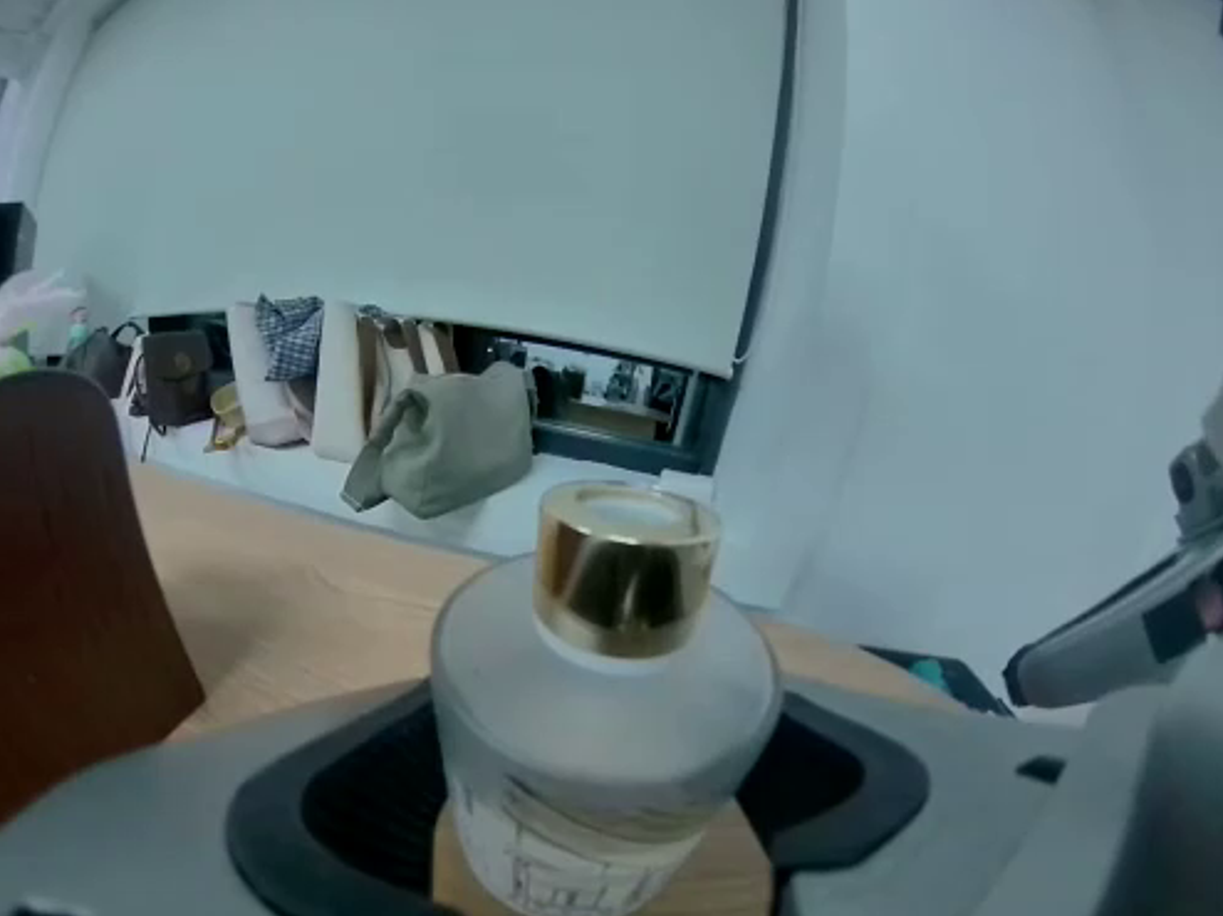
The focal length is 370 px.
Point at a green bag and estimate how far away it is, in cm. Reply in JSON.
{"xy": [439, 434], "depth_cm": 41.3}
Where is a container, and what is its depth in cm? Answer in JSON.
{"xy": [605, 726], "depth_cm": 7.3}
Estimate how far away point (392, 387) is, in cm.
54.9
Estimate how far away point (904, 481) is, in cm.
47.7
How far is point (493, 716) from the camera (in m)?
0.075
